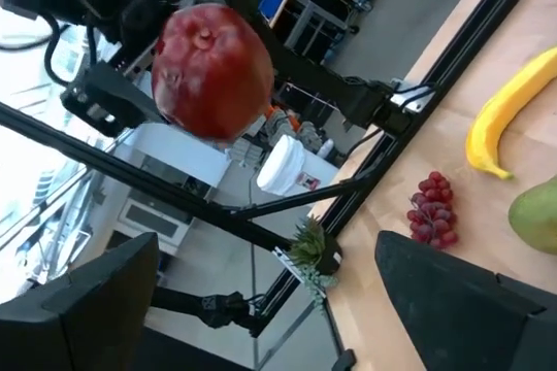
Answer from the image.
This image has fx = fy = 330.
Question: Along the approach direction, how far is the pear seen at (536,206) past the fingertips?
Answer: About 0.193 m along the axis.

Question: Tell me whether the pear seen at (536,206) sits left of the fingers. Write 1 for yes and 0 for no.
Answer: 0

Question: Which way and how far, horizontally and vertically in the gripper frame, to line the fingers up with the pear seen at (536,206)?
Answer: Move 0.278 m right and 0.072 m down.

